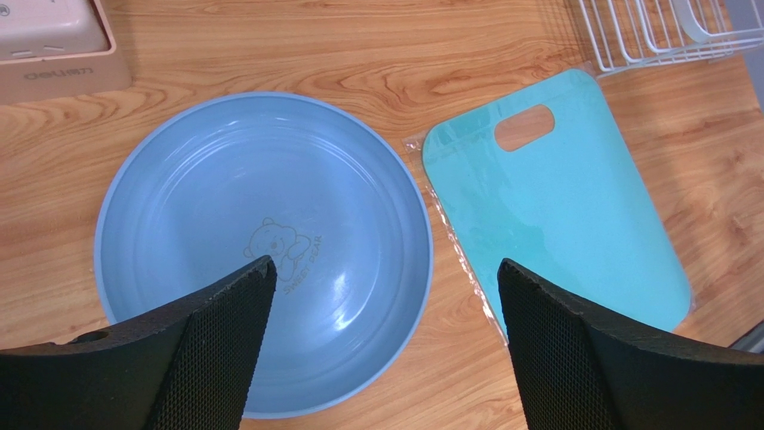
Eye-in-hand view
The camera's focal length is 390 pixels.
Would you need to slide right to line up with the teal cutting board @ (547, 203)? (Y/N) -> Y
